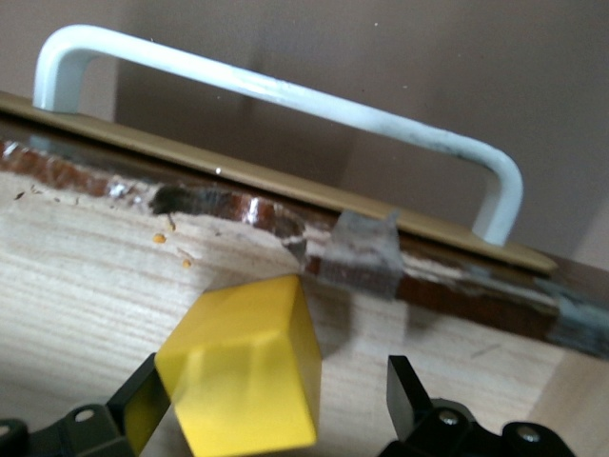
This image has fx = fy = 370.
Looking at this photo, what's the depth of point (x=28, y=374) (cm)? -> About 19.7 cm.
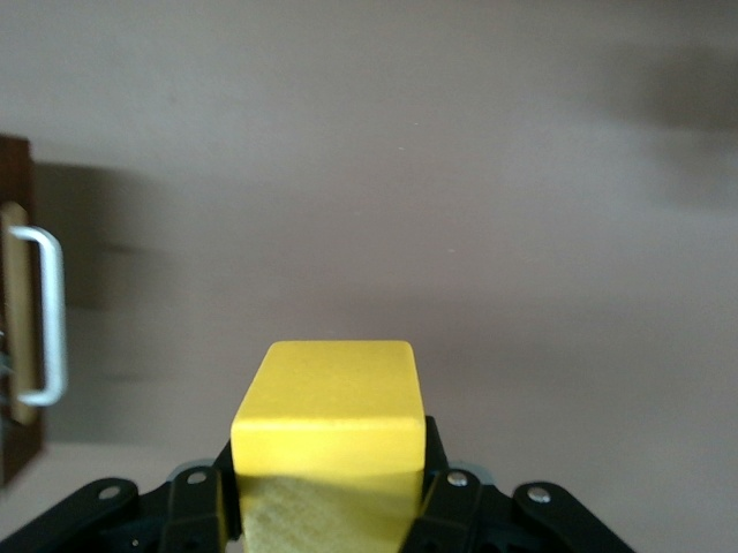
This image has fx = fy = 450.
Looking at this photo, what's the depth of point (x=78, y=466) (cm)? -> About 59.2 cm.
